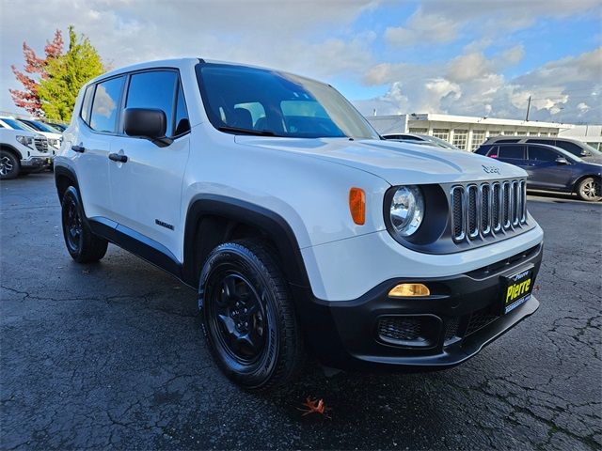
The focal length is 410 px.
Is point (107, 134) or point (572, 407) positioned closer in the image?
point (572, 407)

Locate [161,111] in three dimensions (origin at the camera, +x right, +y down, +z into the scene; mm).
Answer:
(-905, -740, 2662)

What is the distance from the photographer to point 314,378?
254 cm

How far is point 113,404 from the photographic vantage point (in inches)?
87.8

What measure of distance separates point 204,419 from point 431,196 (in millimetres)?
1603

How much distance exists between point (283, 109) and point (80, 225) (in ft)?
9.14

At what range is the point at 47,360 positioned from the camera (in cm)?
263

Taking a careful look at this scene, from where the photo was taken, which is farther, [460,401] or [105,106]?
[105,106]

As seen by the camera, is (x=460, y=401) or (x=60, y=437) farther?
(x=460, y=401)

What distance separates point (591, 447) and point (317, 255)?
1666mm

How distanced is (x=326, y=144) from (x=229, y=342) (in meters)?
1.33

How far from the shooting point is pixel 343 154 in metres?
2.09

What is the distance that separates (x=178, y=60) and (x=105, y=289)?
7.30ft

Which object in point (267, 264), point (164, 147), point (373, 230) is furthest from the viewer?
point (164, 147)

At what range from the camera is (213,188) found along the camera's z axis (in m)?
2.36

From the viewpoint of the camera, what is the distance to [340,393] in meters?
2.38

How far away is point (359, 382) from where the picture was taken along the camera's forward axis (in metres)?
2.49

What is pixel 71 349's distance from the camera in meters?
2.77

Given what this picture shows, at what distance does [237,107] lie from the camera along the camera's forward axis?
278 cm

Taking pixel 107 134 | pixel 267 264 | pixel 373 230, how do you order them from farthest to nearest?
pixel 107 134 → pixel 267 264 → pixel 373 230

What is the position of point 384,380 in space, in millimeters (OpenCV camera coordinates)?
(513, 954, 2533)

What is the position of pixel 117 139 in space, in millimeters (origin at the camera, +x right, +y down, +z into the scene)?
(-1535, -719, 3432)

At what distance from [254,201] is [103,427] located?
4.47ft
